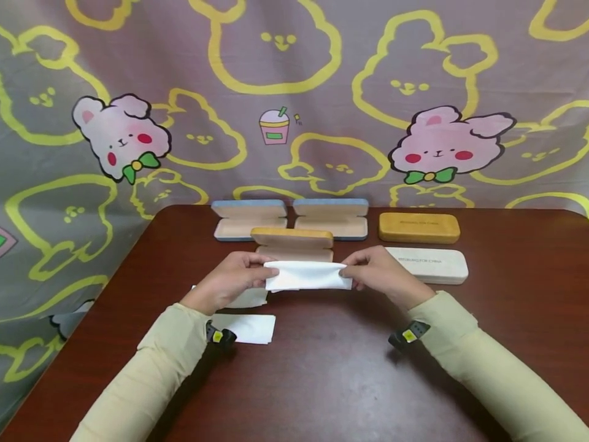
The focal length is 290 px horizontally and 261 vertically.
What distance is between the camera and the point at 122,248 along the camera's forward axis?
2.127ft

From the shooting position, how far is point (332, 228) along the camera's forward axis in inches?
26.42

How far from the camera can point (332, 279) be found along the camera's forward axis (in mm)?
472

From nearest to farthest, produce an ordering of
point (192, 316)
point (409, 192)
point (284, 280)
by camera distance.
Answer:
point (192, 316) → point (284, 280) → point (409, 192)

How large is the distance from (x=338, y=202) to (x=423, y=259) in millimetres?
204

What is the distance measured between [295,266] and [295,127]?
282 millimetres

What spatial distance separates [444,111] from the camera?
0.45 m

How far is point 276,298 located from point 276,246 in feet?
0.39

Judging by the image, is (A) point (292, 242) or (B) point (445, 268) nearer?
(B) point (445, 268)

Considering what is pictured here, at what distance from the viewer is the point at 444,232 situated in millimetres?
558

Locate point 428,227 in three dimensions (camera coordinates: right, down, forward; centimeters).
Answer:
(27.4, 1.4, 56.8)

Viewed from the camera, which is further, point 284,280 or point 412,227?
point 412,227

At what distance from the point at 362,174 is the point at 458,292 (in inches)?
12.30

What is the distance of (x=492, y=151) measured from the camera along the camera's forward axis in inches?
19.05

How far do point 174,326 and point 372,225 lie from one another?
0.46 meters

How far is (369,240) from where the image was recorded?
0.62 m

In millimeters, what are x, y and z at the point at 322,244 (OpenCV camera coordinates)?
(57, 52, 588)

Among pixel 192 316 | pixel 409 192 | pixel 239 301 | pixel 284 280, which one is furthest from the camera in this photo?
pixel 409 192

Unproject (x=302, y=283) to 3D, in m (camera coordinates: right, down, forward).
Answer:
(0.014, 0.115, 0.481)

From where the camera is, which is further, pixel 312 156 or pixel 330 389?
pixel 312 156

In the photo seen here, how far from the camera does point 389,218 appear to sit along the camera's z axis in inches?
23.51

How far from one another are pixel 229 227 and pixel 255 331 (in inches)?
10.58

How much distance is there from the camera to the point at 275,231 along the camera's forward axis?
0.56 meters
